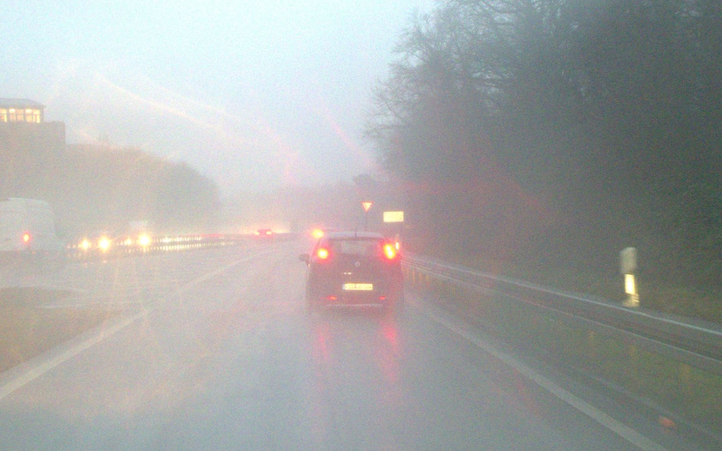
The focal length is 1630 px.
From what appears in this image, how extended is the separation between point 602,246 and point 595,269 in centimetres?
23

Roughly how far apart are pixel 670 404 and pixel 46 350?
9106mm

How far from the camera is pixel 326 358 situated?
27.1 metres

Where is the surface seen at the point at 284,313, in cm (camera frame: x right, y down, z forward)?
(-127, 145, 2690)

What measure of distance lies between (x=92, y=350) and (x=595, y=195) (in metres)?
7.50

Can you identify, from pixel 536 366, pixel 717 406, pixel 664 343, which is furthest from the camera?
pixel 536 366

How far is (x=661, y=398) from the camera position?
14.2 meters

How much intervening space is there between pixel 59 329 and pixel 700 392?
1178 cm

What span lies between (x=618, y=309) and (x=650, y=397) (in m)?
0.84

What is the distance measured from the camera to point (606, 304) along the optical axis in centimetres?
1507

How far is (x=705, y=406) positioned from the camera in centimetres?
1295

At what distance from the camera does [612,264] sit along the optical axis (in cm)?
1495

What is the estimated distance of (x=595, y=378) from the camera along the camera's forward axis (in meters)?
15.0

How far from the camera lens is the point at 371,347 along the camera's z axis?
27.0 metres

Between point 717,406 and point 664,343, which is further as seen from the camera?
point 664,343

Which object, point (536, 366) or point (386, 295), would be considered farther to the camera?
point (386, 295)

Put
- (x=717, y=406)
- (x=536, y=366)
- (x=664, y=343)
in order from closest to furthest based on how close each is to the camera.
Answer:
(x=717, y=406) < (x=664, y=343) < (x=536, y=366)

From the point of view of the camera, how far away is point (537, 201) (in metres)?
15.2

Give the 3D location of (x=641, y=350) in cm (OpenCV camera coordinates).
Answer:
(258, 114, 1499)

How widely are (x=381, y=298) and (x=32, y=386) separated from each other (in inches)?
480

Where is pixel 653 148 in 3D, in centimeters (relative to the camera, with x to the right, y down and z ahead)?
(268, -70, 1499)

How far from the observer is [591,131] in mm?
15144
